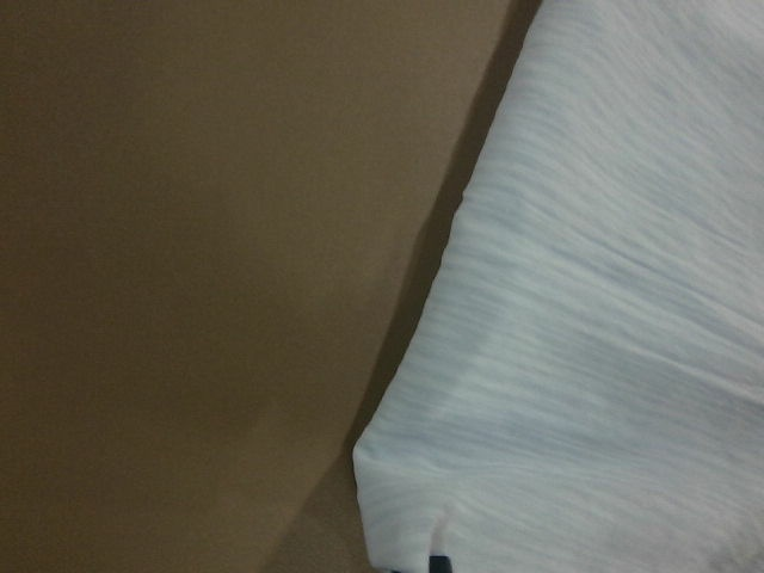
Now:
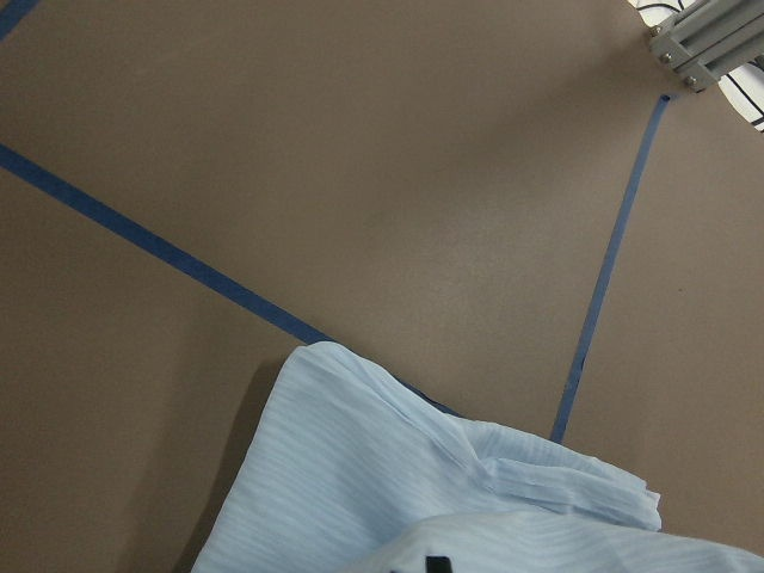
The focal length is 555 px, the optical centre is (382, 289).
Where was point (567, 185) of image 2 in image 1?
out of view
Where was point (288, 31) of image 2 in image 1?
out of view
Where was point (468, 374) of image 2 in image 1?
out of view
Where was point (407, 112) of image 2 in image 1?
out of view
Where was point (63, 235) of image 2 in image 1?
out of view
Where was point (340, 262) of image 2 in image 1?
out of view
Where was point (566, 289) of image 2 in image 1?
out of view
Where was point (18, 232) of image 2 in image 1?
out of view
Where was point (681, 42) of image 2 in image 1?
out of view
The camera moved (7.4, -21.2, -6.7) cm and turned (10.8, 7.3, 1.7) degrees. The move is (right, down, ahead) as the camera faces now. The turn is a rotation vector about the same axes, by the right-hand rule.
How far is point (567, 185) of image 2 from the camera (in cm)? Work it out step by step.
Match in image 1: out of view, so can't triangulate
Estimated depth ≈ 41.9 cm
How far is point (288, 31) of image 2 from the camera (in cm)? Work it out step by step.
Match in image 1: out of view, so can't triangulate
Estimated depth ≈ 35.0 cm
